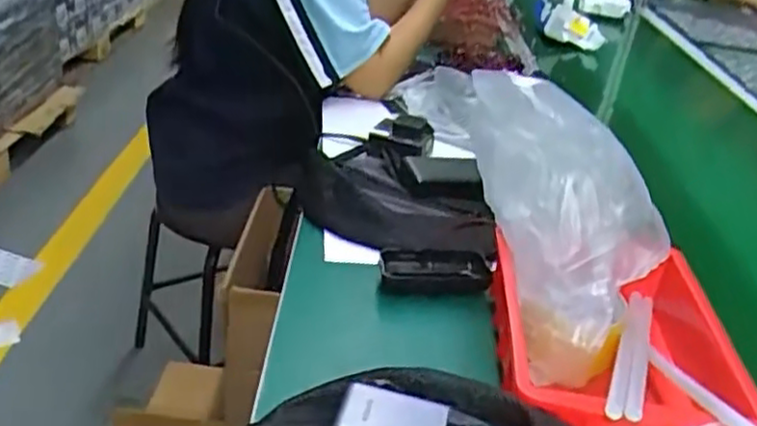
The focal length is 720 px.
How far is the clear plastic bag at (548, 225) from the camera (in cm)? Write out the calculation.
Edge pixels: (431, 70), (583, 385)
True size ≈ 29.5 cm
Size in the image = √((583 − 431)² + (385 − 70)²) = 350 px
Depth = focal length × true size / size in the image = 720 × 29.5 / 350 = 60.7 cm
